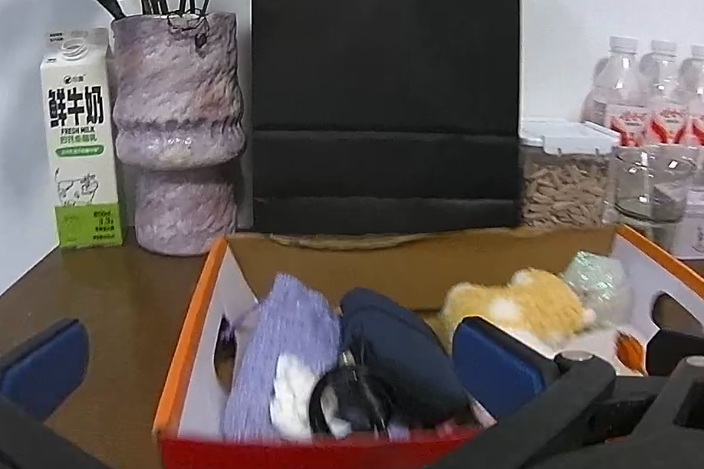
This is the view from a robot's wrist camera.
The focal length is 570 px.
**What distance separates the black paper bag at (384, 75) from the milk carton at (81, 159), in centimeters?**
32.2 centimeters.

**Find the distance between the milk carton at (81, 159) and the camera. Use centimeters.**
58.6 centimeters.

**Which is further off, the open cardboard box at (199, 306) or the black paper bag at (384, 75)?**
The black paper bag.

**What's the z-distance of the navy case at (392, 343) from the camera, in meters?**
0.284 meters.

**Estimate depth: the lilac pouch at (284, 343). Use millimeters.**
318 millimeters.

